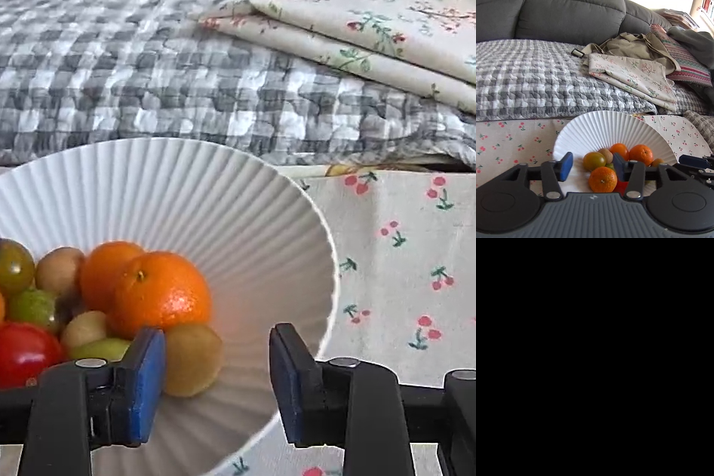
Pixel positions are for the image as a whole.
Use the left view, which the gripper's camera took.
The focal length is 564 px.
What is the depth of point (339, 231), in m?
0.273
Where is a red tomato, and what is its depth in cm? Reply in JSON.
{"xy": [20, 354], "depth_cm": 19.6}
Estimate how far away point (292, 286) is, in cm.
21.4
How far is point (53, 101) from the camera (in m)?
0.377
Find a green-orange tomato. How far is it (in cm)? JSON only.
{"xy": [11, 267], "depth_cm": 23.9}
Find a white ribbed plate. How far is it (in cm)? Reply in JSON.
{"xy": [186, 195], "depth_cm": 27.9}
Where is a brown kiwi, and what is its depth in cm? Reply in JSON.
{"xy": [193, 359], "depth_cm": 18.9}
